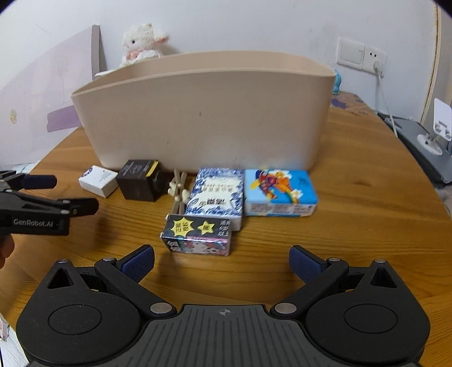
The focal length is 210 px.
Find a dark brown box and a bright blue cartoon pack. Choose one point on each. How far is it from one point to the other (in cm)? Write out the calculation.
Dark brown box: at (140, 184), depth ≈ 19.7 cm
Bright blue cartoon pack: at (280, 192), depth ≈ 18.3 cm
Offset in the image plane ≈ 13.3 cm
Depth offset = 19.7 − 18.3 = 1.4 cm
Straight-line distance = √(offset in the image plane² + depth offset²) = √(13.3² + 1.4²) = 13.4 cm
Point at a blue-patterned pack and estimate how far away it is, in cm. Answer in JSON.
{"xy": [216, 195], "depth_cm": 18.4}
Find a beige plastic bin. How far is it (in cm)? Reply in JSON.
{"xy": [209, 113], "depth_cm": 16.8}
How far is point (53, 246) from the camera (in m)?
0.172
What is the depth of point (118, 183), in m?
0.201
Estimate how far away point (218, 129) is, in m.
0.181
